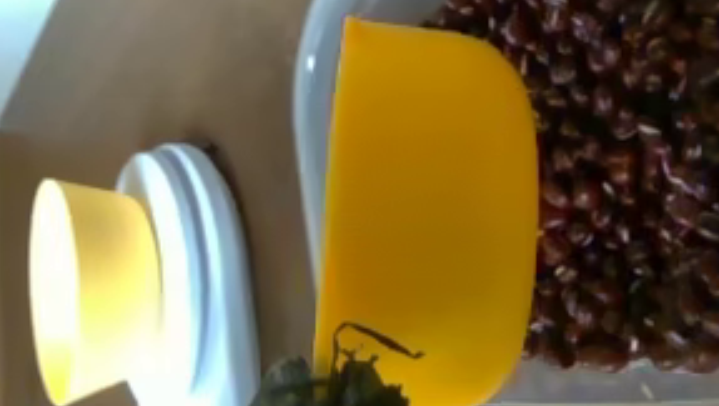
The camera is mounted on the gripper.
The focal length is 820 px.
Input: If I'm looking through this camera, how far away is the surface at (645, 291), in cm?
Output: 16.7
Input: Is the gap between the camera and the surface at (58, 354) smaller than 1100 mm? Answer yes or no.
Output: yes
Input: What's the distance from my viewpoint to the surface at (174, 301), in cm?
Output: 41.1
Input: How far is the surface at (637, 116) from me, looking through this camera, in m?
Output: 0.161
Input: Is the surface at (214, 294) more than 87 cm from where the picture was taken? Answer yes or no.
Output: no
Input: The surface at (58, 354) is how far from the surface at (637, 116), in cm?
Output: 40.0
